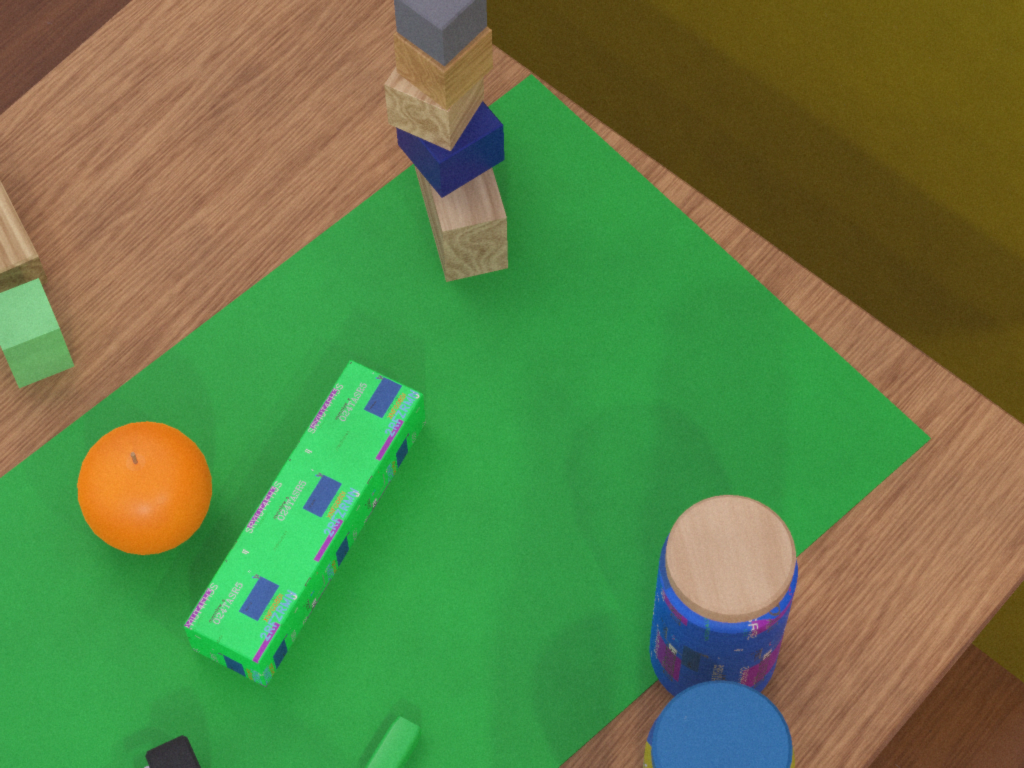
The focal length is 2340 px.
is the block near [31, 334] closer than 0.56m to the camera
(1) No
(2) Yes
1
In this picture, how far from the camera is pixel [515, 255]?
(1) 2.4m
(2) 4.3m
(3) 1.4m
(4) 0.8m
3
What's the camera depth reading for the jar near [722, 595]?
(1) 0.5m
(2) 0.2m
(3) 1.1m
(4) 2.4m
3
